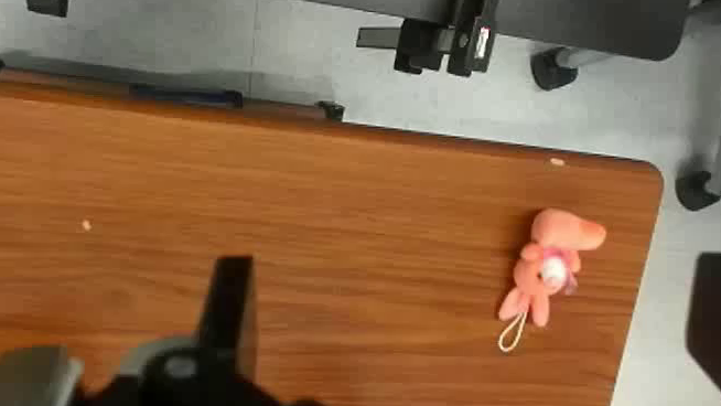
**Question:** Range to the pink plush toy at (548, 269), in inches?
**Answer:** 22.6

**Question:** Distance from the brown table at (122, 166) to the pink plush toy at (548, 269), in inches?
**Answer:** 11.7

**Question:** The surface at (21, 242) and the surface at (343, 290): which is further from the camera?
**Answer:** surface at (343, 290)

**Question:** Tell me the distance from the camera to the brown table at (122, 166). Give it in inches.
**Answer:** 19.2

